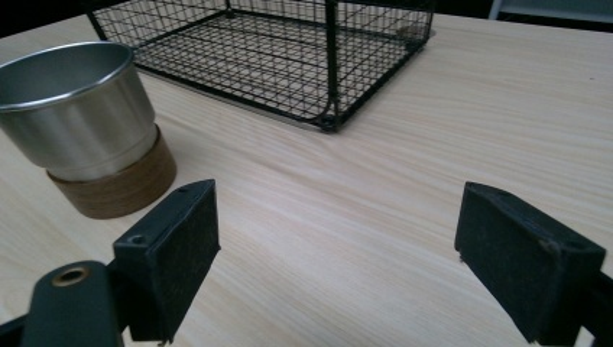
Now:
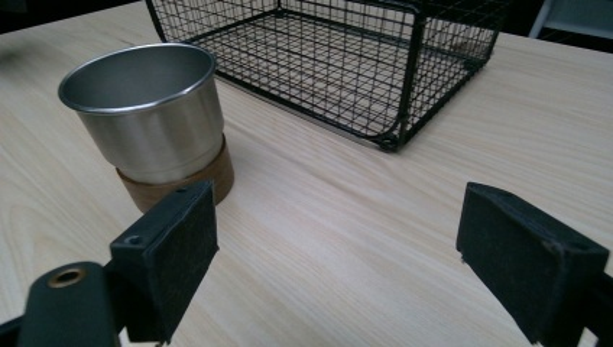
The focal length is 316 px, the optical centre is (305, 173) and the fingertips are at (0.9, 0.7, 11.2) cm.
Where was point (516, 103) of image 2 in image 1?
[454, 77]
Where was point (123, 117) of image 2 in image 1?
[37, 112]
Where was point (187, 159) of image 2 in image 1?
[117, 152]
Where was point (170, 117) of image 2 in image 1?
[90, 109]
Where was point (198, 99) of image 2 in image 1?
[118, 88]
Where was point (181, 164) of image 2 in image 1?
[111, 157]
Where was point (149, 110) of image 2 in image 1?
[64, 102]
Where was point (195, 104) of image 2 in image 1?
[116, 94]
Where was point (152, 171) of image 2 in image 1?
[81, 167]
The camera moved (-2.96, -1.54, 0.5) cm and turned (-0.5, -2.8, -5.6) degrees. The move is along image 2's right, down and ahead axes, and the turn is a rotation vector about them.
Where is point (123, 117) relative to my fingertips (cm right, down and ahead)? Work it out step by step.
Match in image 1: (37, 112)
Lens distortion: small
Without the rotation = (37, 112) rotated by (0.5, 2.8, 5.6) degrees = (69, 87)
Shift in x = 69 − 123 = -54 px
Pixels from centre = 69 − 305 = -236 px
Depth = (focal length × move right − pixels from centre × move ahead) / shift = (316 × (-2.96) − (-236) × 0.5) / (-54) = (-935.36 − (-118)) / (-54) = -817.36 / (-54) = 15.1 cm
Right of the camera = (x − centre x) × depth / focal length = (123 − 305) × 15.1 / 316 = -8.7 cm
Down from the camera = (y − centre y) × depth / focal length = (117 − 173) × 15.1 / 316 = -2.7 cm
From the fingertips = (right, down, depth) − fingertips = (-8.7, -2.7, 15.1) − (0.9, 0.7, 11.2) = (-9.6, -3.4, 3.9) cm
Would the fingertips close on that exact spot? no
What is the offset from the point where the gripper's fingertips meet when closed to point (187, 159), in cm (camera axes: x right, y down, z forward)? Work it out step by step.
Match in image 1: (117, 152)
Lens distortion: small
Without the rotation = (117, 152) rotated by (0.5, 2.8, 5.6) degrees = (140, 133)
Shift in x = 140 − 187 = -47 px
Pixels from centre = 140 − 305 = -165 px
Depth = (focal length × move right − pixels from centre × move ahead) / shift = (316 × (-2.96) − (-165) × 0.5) / (-47) = (-935.36 − (-82.5)) / (-47) = -852.86 / (-47) = 18.1 cm
Right of the camera = (x − centre x) × depth / focal length = (187 − 305) × 18.1 / 316 = -6.8 cm
Down from the camera = (y − centre y) × depth / focal length = (159 − 173) × 18.1 / 316 = -0.8 cm
From the fingertips = (right, down, depth) − fingertips = (-6.8, -0.8, 18.1) − (0.9, 0.7, 11.2) = (-7.7, -1.5, 6.9) cm
Would the fingertips close on that exact spot? no
